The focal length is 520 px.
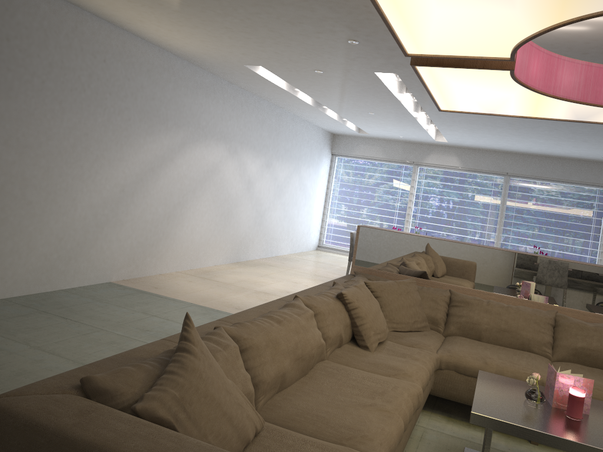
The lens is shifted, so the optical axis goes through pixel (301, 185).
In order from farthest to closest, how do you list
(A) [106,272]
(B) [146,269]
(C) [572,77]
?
1. (B) [146,269]
2. (A) [106,272]
3. (C) [572,77]

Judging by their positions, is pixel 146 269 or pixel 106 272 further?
pixel 146 269

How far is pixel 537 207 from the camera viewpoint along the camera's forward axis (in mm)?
9764

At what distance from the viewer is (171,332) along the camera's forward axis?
157 inches

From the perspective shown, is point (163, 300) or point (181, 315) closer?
point (181, 315)

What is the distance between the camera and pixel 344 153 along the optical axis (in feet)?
36.4

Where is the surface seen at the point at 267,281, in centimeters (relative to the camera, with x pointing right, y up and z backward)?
(-44, -123, -668)

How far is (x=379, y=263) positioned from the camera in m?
4.11

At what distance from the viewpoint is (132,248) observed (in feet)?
18.3

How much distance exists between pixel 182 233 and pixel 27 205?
2.31m

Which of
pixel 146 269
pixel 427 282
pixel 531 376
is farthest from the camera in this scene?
pixel 146 269

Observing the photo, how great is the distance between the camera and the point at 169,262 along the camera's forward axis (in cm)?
625

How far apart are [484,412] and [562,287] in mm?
1801

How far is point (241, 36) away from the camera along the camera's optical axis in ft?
15.2

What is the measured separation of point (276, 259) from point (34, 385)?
7.42 m

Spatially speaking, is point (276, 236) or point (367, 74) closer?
point (367, 74)

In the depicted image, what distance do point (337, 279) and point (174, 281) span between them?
2739 millimetres

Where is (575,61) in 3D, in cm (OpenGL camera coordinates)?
(145, 65, -275)

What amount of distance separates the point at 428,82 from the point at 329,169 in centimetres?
837

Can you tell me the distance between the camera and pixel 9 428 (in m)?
1.19

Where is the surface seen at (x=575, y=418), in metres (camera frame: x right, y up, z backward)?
(1.18, -1.01, -2.25)

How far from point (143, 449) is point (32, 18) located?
396 centimetres

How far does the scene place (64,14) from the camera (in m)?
4.38
